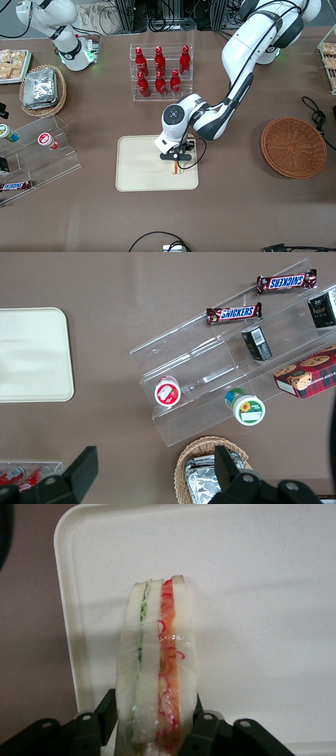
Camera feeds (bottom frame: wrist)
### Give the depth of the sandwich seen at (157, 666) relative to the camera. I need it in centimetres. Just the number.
12.7

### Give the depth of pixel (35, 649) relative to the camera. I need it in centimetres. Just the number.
21.1

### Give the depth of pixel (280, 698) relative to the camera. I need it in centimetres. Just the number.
20.2

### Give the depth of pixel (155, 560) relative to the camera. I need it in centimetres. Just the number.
19.4

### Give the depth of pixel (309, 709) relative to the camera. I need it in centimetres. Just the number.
20.2

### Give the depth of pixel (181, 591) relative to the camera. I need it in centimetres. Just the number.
16.3

